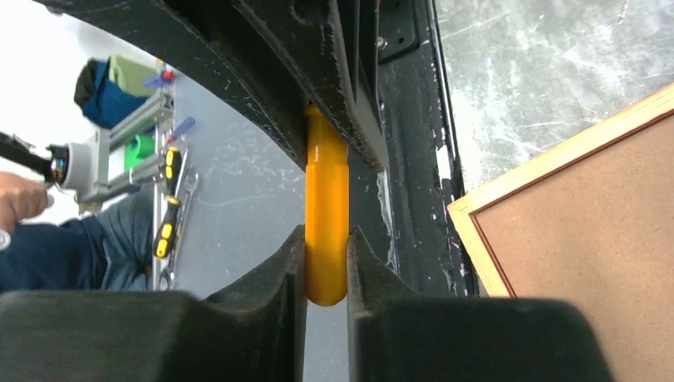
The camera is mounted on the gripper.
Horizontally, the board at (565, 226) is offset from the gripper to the right.
